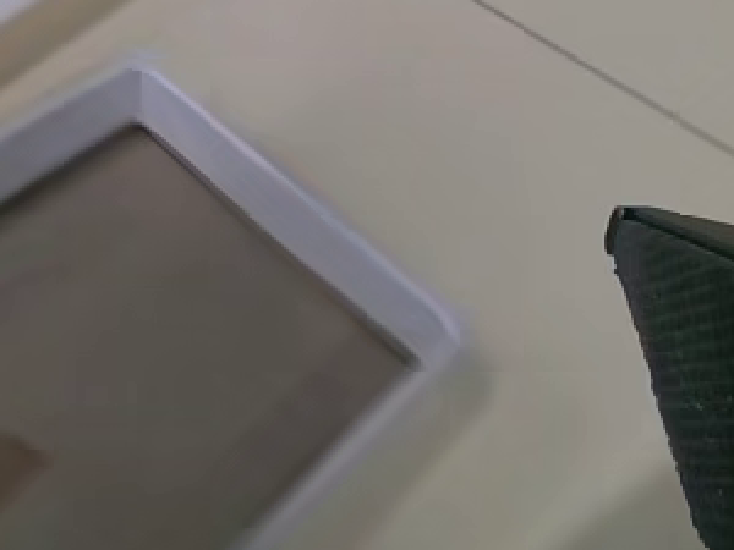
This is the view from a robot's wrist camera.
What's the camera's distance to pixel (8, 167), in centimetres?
About 21 cm
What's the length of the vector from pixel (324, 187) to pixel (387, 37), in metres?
About 0.06 m
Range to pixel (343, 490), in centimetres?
About 19 cm
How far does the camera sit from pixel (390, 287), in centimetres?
About 21 cm
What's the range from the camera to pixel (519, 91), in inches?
About 10 in
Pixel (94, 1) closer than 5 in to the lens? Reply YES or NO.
NO
